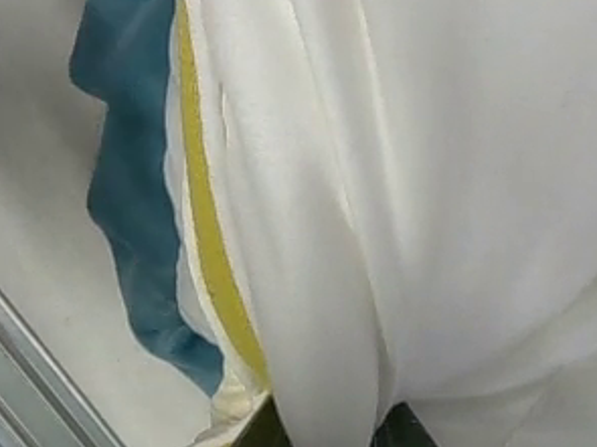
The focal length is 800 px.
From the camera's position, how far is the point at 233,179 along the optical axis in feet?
0.457

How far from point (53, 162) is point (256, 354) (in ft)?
0.572

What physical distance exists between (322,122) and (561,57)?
0.331 feet

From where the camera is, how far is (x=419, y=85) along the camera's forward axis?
0.212 metres

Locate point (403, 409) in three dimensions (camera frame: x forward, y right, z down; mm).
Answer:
(124, 17, 29)

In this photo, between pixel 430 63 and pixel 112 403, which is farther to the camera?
pixel 112 403

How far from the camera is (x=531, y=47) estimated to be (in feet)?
0.708

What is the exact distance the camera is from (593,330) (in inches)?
9.11

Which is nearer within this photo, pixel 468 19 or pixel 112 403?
pixel 468 19

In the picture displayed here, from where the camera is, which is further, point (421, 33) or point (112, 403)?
point (112, 403)

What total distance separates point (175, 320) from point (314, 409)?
15.6 centimetres

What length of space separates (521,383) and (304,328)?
12.1cm

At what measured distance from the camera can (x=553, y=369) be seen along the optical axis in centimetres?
23.1

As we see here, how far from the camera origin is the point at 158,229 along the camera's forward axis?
26.1cm

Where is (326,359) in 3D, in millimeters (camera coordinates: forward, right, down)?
(127, 5, 22)

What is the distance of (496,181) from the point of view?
0.721 feet

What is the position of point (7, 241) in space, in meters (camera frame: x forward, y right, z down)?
(0.306, -0.109, 0.007)

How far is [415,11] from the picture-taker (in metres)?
0.211

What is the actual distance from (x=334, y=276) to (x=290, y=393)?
23 millimetres

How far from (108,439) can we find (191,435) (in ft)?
0.134

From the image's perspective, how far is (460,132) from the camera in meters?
0.217
